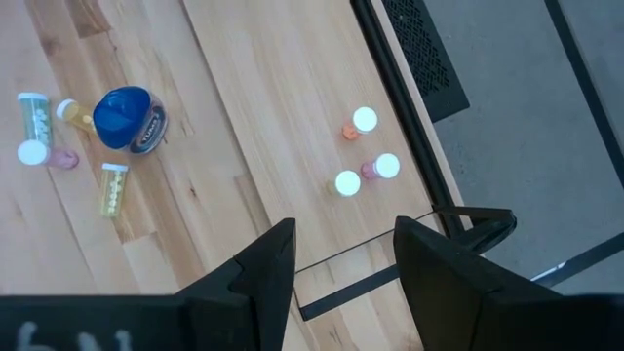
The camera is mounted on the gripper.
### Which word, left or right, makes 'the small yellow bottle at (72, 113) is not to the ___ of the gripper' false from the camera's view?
left

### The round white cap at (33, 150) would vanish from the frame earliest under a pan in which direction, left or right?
right

